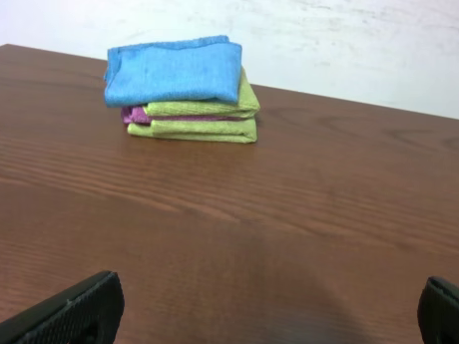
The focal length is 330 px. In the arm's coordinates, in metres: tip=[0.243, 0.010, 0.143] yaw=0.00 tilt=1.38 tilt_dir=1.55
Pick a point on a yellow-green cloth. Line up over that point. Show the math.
Yellow-green cloth: pixel (214, 131)
Going straight down, the gripper lands: below the picture
Offset right in the picture ≈ -0.056 m
Offset up in the picture ≈ 0.320 m
Picture right, in the arm's axes = (cos(yaw), sin(yaw)) = (cos(0.00), sin(0.00)) = (1.000, 0.000)
Picture up, in the arm's axes = (-sin(yaw), cos(yaw)) = (0.000, 1.000)
Move = offset right · picture right + offset up · picture up = -0.056 · (1.000, 0.000) + 0.320 · (0.000, 1.000) = (-0.056, 0.320) m
Target = tip + move = (0.243, 0.010) + (-0.056, 0.320) = (0.187, 0.330) m
Length of the move = √((-0.056)² + 0.320²) = 0.325 m
Lined up to begin with (within 0.02 m)? 0.325 ≥ 0.02, so no
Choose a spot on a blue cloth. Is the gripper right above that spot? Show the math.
Blue cloth: pixel (183, 70)
Going straight down, the gripper lands: below the picture
Offset right in the picture ≈ -0.101 m
Offset up in the picture ≈ 0.350 m
Picture right, in the arm's axes = (cos(yaw), sin(yaw)) = (cos(0.00), sin(0.00)) = (1.000, 0.000)
Picture up, in the arm's axes = (-sin(yaw), cos(yaw)) = (0.000, 1.000)
Move = offset right · picture right + offset up · picture up = -0.101 · (1.000, 0.000) + 0.350 · (0.000, 1.000) = (-0.101, 0.350) m
Target = tip + move = (0.243, 0.010) + (-0.101, 0.350) = (0.142, 0.360) m
Length of the move = √((-0.101)² + 0.350²) = 0.364 m
Lined up (within 0.02 m)? 0.364 ≥ 0.02, so no
